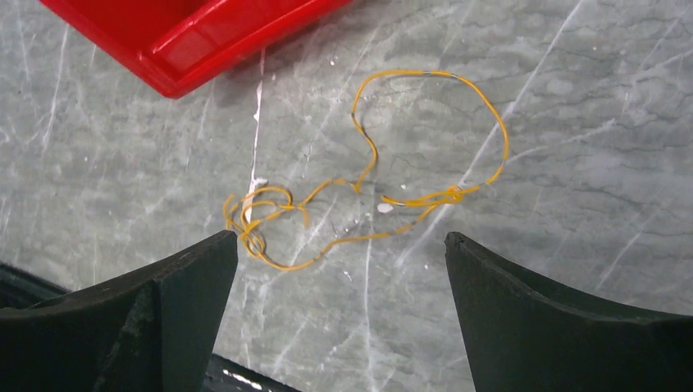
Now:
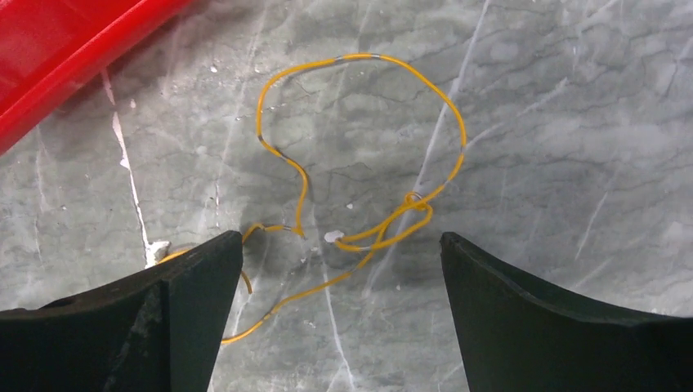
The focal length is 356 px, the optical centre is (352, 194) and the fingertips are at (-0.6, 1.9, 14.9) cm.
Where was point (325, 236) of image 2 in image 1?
[378, 206]
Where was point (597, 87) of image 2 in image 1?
[645, 133]
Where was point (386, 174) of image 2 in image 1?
[438, 167]
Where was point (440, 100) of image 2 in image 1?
[494, 117]
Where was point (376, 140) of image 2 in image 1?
[436, 137]
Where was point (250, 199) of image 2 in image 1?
[331, 162]
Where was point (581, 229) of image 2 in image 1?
[607, 261]
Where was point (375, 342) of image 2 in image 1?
[395, 310]
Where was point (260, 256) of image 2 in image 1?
[326, 208]
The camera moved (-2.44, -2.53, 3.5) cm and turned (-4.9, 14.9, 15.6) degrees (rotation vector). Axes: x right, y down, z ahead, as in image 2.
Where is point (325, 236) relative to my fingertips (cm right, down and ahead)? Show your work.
Same point in image 1: (378, 206)
Lens distortion: small
Corrected for the turn = (378, 206) rotated by (4.9, -14.9, -15.6) degrees = (284, 181)
Disparity in y = 181 - 236 = -55 px
Pixels from centre = 181 - 194 = -13 px
Depth = (focal length * move down - pixels from centre * move ahead) / disparity = (356 * (-2.53) - (-13) * 3.5) / (-55) = (-900.68 - (-45.5)) / (-55) = -855.18 / (-55) = 15.5 cm
Right of the camera = (x - centre x) * depth / focal length = (325 - 352) * 15.5 / 356 = -1.2 cm
Down from the camera = (y - centre y) * depth / focal length = (236 - 194) * 15.5 / 356 = 1.8 cm
From the fingertips = (right, down, depth) - fingertips = (-1.2, 1.8, 15.5) - (-0.6, 1.9, 14.9) = (-0.6, -0.1, 0.6) cm
Would closing now pinch that exact spot? yes
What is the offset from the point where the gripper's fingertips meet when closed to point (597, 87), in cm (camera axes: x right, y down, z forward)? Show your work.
Same point in image 1: (645, 133)
Lens distortion: small
Corrected for the turn = (645, 133) rotated by (4.9, -14.9, -15.6) degrees = (494, 57)
Disparity in x = 494 - 597 = -103 px
Pixels from centre = 494 - 352 = 142 px
Depth = (focal length * move right - pixels from centre * move ahead) / disparity = (356 * (-2.44) - 142 * 3.5) / (-103) = (-868.64 - 497) / (-103) = -1365.64 / (-103) = 13.3 cm
Right of the camera = (x - centre x) * depth / focal length = (597 - 352) * 13.3 / 356 = 9.2 cm
Down from the camera = (y - centre y) * depth / focal length = (87 - 194) * 13.3 / 356 = -4.0 cm
From the fingertips = (right, down, depth) - fingertips = (9.2, -4.0, 13.3) - (-0.6, 1.9, 14.9) = (9.8, -5.9, -1.6) cm
Would closing now pinch that exact spot? no
